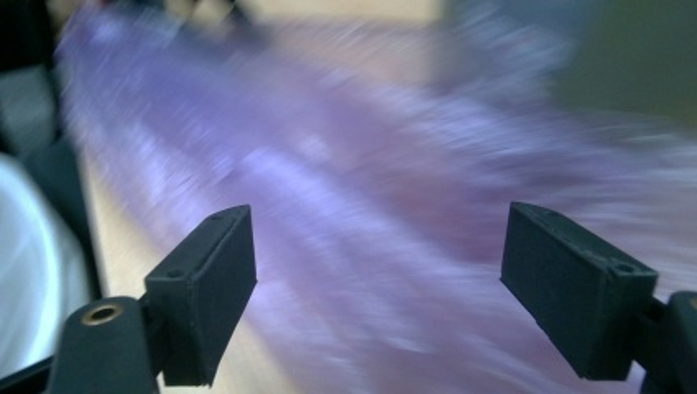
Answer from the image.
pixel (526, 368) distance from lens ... 12 cm.
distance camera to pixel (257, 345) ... 14 cm.
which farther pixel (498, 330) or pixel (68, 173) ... Pixel (68, 173).
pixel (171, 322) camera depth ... 6 cm.
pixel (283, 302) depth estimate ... 15 cm.
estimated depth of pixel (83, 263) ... 22 cm.
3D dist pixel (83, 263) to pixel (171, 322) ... 20 cm.
